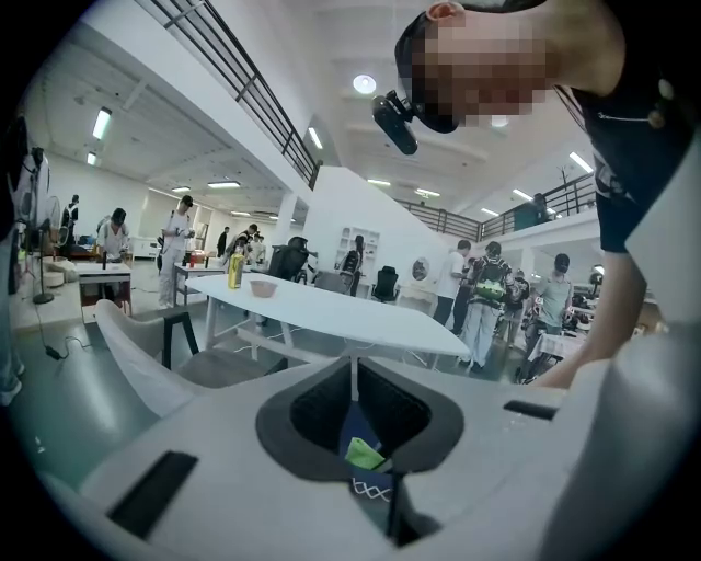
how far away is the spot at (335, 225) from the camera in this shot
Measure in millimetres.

3769

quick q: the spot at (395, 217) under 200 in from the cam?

Yes.

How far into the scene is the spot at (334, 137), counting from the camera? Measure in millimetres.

3910

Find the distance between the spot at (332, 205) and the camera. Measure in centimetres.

379.3

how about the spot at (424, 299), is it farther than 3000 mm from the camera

Yes.

